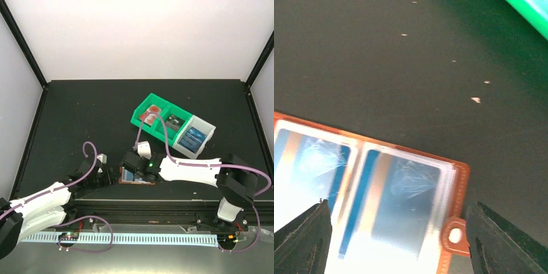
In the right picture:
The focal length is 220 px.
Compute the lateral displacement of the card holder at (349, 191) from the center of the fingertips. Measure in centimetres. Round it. Left 4 centimeters.
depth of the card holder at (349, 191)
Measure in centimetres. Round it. 16 centimeters.
